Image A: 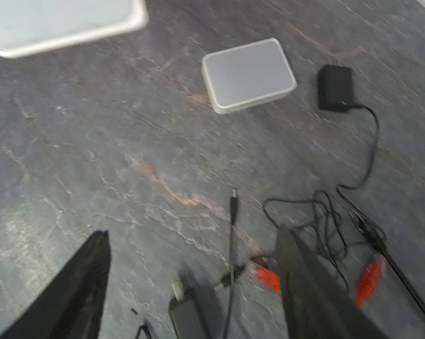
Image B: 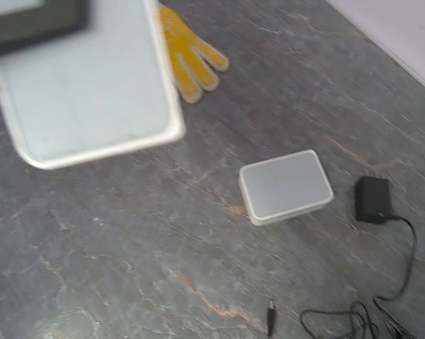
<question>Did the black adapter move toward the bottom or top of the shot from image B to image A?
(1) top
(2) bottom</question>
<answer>1</answer>
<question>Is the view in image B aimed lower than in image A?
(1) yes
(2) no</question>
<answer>2</answer>
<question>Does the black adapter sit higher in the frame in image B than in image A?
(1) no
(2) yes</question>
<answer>1</answer>
